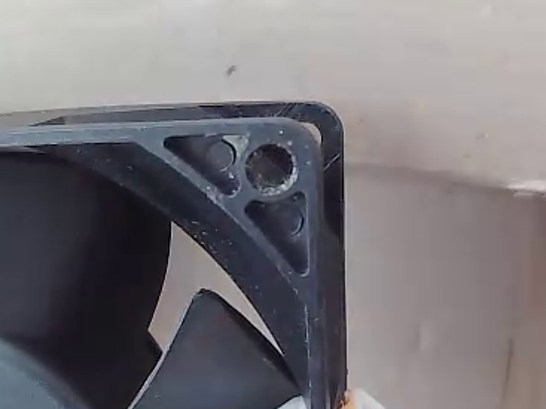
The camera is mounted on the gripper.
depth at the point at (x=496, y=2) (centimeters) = 20.4
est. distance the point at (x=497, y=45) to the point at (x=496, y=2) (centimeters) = 1.2
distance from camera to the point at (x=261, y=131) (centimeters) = 11.6
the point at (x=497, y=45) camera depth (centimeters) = 20.4
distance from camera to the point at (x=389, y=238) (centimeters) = 20.9
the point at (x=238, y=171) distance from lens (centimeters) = 11.9
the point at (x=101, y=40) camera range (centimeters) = 23.0
